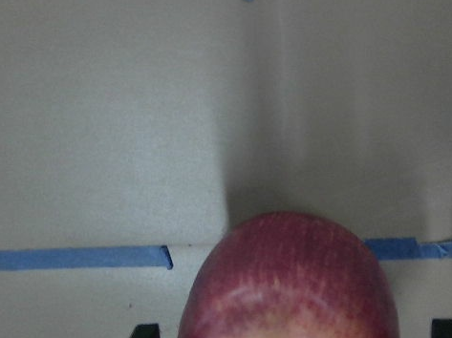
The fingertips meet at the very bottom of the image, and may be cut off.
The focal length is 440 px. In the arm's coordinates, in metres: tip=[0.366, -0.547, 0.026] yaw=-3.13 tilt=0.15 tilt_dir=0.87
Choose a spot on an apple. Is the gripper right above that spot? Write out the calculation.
Apple: at (290, 319)
Spot straight below the gripper: (292, 331)
Offset right in the picture ≈ 0.001 m
Offset up in the picture ≈ 0.025 m
Picture right, in the arm's axes = (cos(yaw), sin(yaw)) = (cos(-3.13), sin(-3.13)) = (-1.000, -0.012)
Picture up, in the arm's axes = (-sin(yaw), cos(yaw)) = (0.012, -1.000)
Move = offset right × picture right + offset up × picture up = 0.001 × (-1.000, -0.012) + 0.025 × (0.012, -1.000) = (-0.001, -0.025) m
Goal = tip + move = (0.366, -0.547) + (-0.001, -0.025) = (0.365, -0.572) m
Length of the move = √((-0.001)² + (-0.025)²) = 0.025 m
Lined up (within 0.02 m)? 0.025 ≥ 0.02, so no
